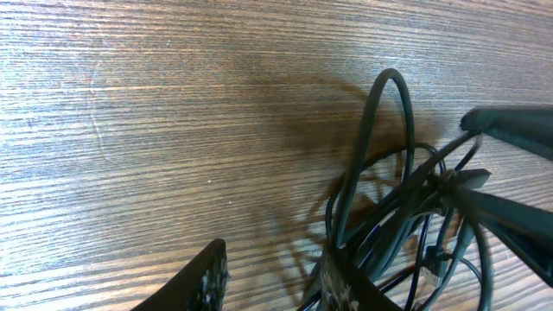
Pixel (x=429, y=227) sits 19 centimeters from the camera.
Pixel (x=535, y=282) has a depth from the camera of 27 centimeters.
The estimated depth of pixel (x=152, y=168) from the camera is 12 centimeters.
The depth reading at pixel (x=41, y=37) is 10 centimeters.
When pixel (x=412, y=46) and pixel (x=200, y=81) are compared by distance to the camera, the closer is pixel (x=200, y=81).
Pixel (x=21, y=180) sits 11 centimeters from the camera.
